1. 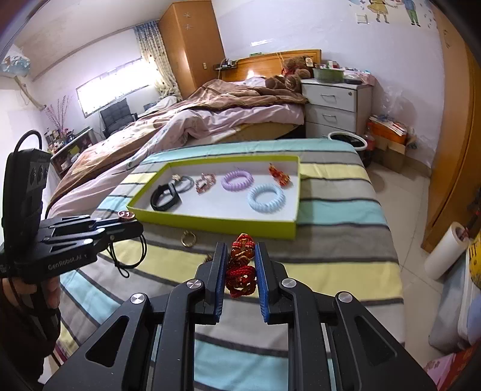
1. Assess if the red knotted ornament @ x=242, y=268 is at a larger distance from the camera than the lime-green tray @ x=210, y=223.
no
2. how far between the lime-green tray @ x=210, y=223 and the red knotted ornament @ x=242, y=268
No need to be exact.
0.13 m
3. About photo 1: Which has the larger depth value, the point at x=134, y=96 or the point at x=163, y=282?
the point at x=134, y=96
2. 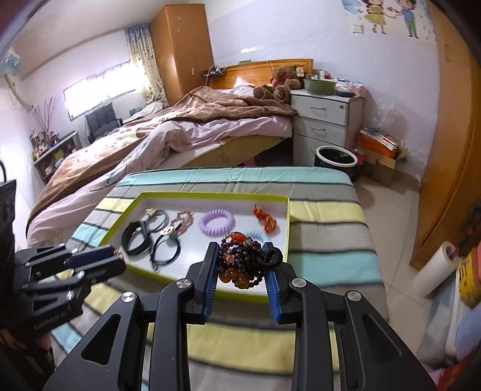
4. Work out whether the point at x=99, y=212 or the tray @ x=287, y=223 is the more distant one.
the point at x=99, y=212
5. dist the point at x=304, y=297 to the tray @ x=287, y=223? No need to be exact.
0.16 m
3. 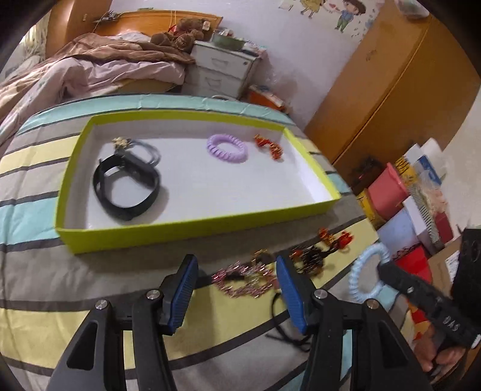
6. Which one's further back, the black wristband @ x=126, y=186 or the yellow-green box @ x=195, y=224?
the black wristband
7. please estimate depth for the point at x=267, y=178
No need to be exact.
0.22 m
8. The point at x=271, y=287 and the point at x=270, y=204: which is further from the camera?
the point at x=270, y=204
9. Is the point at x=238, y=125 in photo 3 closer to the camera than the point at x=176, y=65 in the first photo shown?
yes
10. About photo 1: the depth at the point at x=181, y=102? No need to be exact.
1.92 m
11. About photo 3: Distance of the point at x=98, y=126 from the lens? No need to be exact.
0.15 m
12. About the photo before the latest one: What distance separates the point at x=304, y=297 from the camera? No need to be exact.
0.07 m
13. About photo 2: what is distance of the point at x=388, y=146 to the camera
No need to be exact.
0.88 m
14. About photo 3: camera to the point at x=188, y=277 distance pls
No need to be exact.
0.10 m
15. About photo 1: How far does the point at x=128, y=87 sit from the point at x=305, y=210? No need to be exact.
3.17 m
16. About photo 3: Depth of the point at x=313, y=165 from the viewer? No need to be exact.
0.24 m
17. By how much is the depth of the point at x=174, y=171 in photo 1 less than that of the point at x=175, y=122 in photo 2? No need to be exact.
0.41 m
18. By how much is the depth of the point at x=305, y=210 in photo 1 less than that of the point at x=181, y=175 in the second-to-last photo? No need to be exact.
0.18 m
